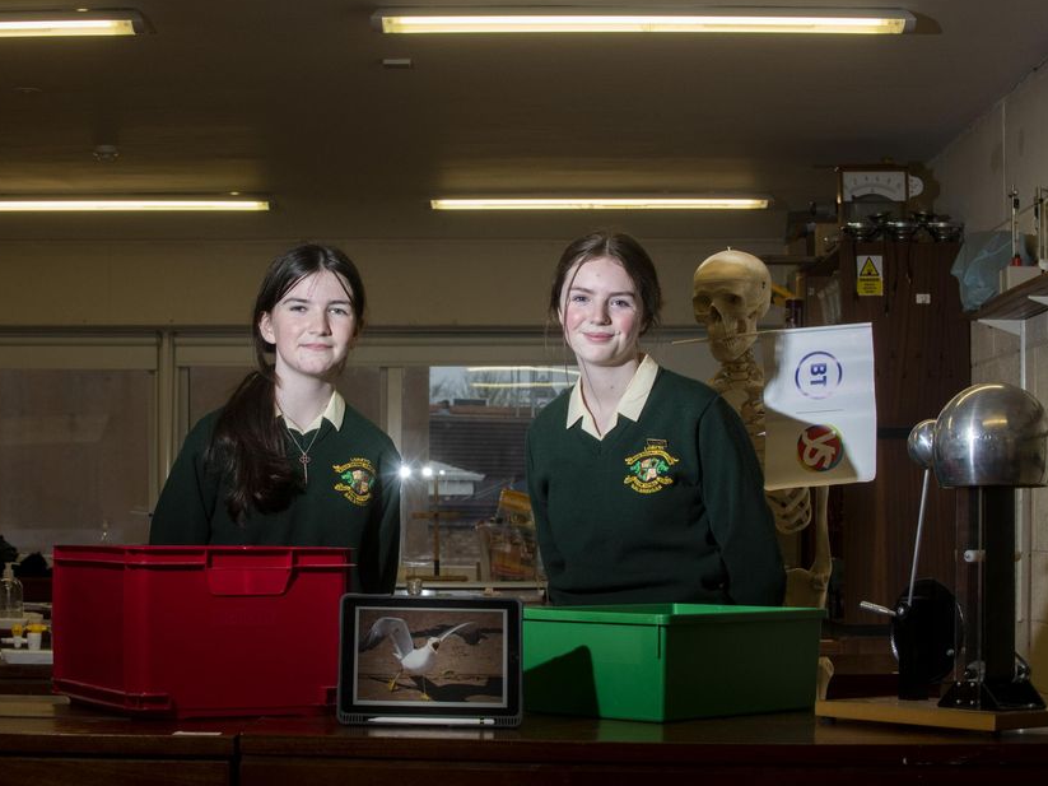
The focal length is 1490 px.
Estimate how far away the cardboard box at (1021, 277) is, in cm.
574.8
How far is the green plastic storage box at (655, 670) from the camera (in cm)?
193.8
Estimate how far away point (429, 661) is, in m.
1.831
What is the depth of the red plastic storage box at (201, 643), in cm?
191.8
